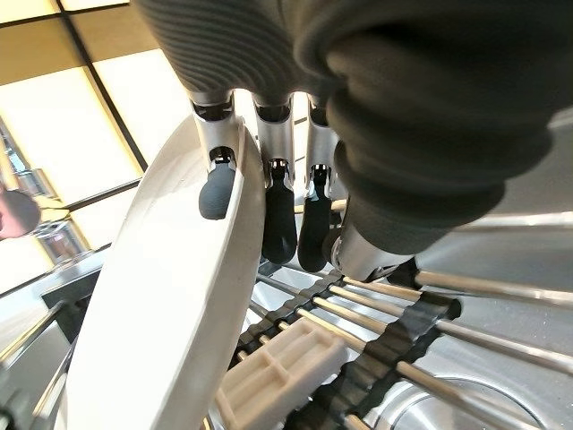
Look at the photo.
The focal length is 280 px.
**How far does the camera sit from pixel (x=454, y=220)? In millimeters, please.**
Maybe 61mm.

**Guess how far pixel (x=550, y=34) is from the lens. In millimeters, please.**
Roughly 38mm from the viewpoint.

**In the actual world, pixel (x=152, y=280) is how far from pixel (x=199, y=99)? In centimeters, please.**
Approximately 16cm.

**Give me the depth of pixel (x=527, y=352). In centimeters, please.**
14cm or so.

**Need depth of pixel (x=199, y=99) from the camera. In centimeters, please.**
Maybe 9cm.

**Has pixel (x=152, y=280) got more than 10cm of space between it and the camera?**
yes

